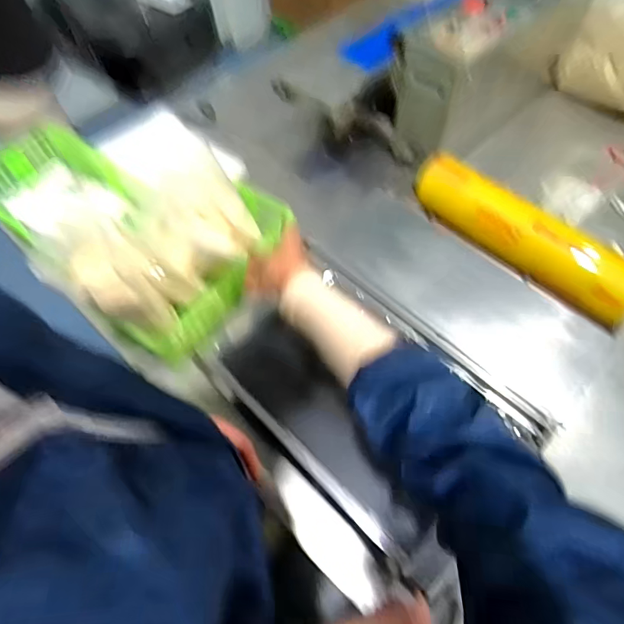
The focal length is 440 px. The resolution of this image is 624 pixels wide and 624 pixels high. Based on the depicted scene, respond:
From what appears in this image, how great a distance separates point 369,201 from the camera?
2.533 ft

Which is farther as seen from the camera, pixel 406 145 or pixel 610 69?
pixel 610 69

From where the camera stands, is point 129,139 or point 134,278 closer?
point 134,278

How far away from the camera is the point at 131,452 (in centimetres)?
27.2

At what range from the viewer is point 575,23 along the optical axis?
930mm

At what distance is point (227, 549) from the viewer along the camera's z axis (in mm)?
289

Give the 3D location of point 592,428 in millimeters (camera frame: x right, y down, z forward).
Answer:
(828, 341, 1277)

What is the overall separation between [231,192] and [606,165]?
0.825 metres

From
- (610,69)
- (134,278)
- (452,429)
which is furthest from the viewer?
(610,69)

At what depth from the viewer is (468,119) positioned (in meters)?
0.916

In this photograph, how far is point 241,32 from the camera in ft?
8.030

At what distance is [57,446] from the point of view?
24.2 centimetres

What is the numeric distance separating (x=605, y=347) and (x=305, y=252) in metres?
0.499

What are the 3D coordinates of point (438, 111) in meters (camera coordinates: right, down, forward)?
(0.243, -0.384, 0.826)

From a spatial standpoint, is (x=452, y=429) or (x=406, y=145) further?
(x=406, y=145)

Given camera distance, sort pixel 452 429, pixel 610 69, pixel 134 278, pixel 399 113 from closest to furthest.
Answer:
pixel 452 429 < pixel 134 278 < pixel 399 113 < pixel 610 69

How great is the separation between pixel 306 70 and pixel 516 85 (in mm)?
530

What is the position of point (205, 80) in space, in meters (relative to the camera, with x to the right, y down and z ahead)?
(-0.269, -0.589, 1.126)

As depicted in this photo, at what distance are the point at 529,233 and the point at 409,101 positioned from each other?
0.360 metres

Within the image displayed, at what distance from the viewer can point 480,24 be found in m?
0.789

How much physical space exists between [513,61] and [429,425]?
839 millimetres

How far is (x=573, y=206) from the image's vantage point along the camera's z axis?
906 mm

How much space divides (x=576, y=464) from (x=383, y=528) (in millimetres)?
1153
